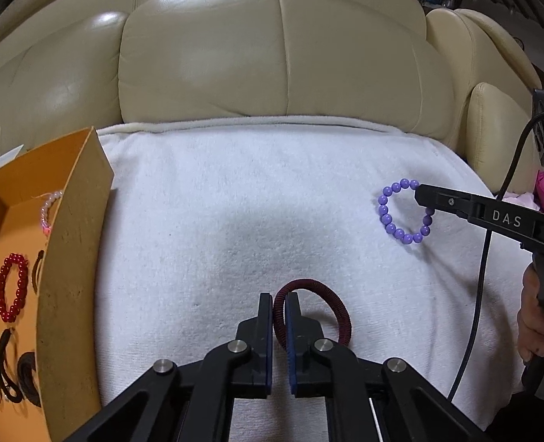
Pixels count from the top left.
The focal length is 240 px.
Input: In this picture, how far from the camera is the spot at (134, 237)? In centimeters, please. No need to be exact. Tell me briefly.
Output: About 17 cm.
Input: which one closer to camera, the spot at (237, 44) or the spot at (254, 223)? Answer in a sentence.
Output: The spot at (254, 223) is closer.
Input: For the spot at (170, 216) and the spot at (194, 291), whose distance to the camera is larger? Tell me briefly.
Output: Probably the spot at (170, 216).
